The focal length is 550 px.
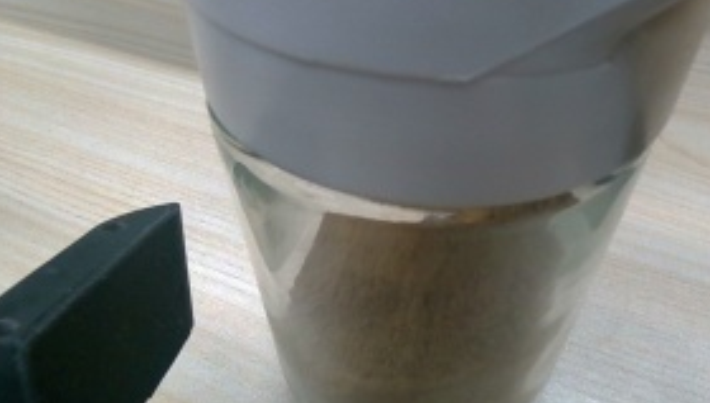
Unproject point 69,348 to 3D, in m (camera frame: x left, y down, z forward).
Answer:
(0.032, 0.017, 0.065)

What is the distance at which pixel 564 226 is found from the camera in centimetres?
7.2

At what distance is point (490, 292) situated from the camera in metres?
0.079

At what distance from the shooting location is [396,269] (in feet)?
0.250

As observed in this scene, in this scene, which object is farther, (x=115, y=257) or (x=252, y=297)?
(x=252, y=297)

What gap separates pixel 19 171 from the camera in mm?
192

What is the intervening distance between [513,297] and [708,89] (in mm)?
209

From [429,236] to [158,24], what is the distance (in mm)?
229

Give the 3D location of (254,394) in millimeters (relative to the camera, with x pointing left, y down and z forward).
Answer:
(24, 47, 138)

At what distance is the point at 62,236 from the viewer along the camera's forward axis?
0.171 m

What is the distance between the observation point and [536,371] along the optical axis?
0.106 metres

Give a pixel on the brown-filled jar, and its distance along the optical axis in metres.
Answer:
(424, 325), 0.084 metres

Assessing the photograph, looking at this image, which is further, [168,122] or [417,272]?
[168,122]

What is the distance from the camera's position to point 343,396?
0.349 feet

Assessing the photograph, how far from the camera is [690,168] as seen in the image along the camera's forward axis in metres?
0.191

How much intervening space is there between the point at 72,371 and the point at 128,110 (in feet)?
0.542

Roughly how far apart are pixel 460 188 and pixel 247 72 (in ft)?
0.092

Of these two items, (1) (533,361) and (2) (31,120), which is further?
(2) (31,120)
